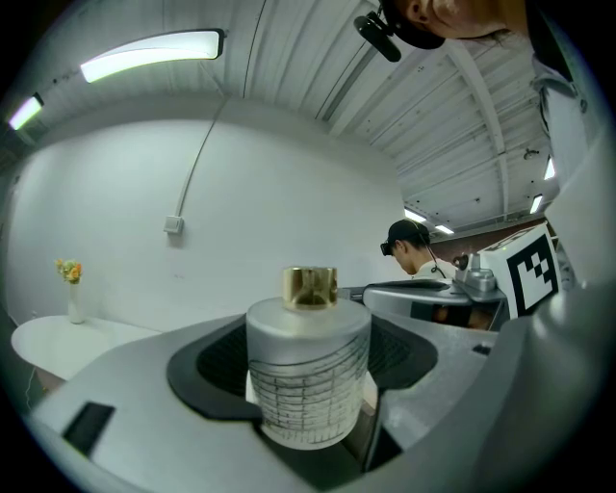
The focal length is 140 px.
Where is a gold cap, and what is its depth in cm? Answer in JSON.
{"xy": [309, 288], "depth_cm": 6.9}
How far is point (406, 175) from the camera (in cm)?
193.2
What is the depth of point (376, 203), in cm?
129.1
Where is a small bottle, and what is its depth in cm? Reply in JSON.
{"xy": [309, 338], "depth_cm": 5.6}
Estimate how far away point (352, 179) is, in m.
1.214
